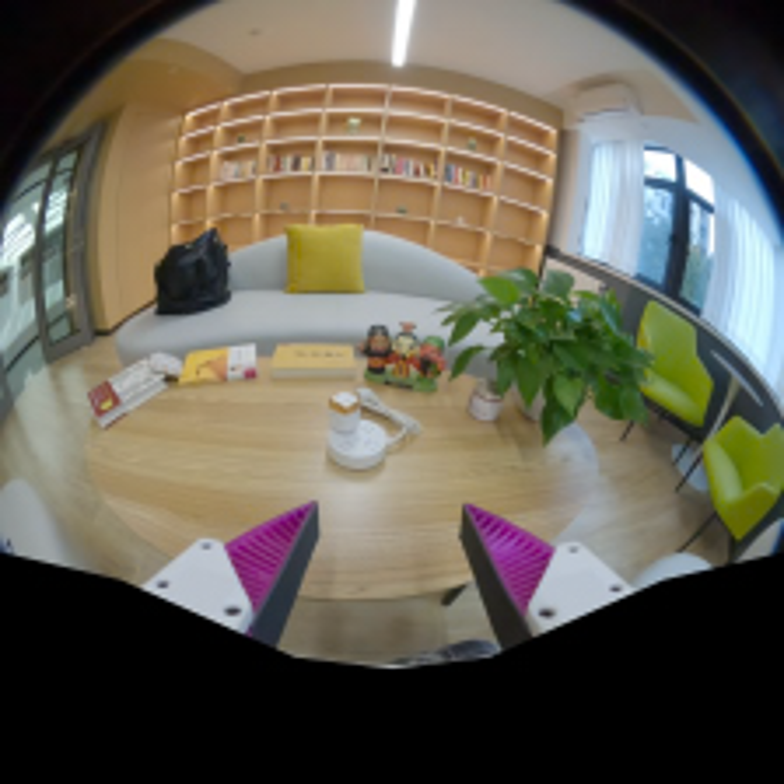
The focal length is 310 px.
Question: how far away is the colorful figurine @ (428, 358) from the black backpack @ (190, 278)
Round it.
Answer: About 103cm

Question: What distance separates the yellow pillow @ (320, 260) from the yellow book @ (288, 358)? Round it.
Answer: About 89cm

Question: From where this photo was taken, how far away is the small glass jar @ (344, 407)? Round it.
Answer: About 47cm

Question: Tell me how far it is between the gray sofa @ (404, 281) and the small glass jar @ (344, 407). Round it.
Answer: About 124cm

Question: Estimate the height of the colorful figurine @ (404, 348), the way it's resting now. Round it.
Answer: About 13cm

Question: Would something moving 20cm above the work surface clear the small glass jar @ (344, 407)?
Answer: Yes

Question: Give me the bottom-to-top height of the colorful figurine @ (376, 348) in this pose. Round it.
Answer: About 12cm

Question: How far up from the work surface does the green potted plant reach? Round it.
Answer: About 31cm

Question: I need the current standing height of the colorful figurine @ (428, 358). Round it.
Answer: About 11cm

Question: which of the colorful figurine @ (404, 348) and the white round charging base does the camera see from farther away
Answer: The colorful figurine

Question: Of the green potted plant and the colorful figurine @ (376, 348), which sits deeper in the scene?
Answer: The colorful figurine

